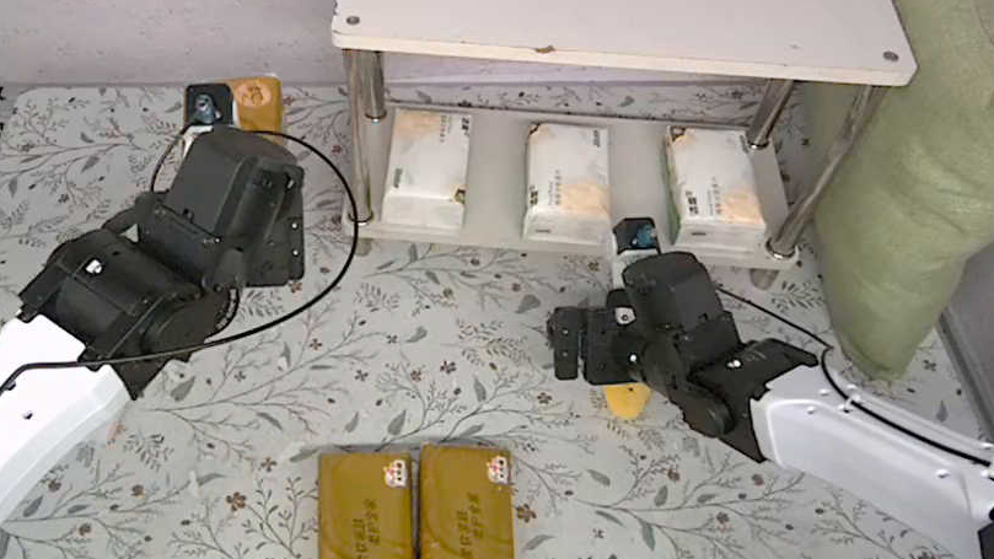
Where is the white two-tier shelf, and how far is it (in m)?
(790, 5), 0.826 m
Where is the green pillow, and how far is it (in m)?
(924, 170), 0.776 m
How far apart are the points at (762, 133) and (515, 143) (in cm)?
29.4
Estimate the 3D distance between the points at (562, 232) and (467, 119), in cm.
17.3
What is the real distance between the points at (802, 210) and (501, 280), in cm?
32.6
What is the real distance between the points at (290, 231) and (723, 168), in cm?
55.0
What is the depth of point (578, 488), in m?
0.896
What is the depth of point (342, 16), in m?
0.816
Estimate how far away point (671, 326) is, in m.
0.709
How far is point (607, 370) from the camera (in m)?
0.816
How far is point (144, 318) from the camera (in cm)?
47.5
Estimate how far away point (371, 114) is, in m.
1.120
